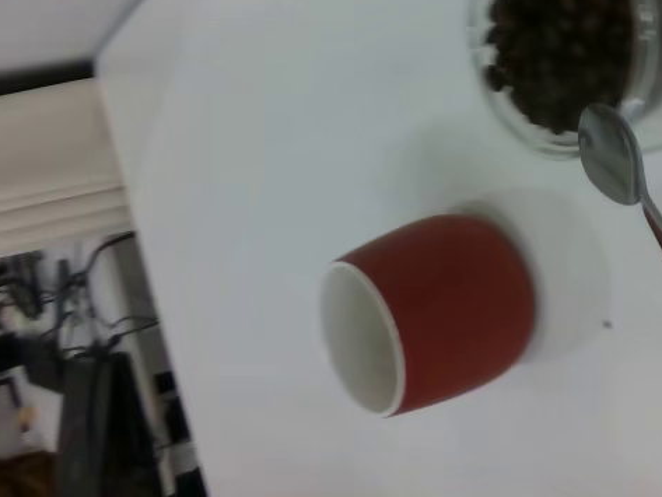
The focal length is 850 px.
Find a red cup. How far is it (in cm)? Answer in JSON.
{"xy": [426, 308], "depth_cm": 39.7}
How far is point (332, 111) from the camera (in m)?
0.558
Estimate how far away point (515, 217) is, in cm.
43.9
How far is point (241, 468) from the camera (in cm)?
83.7
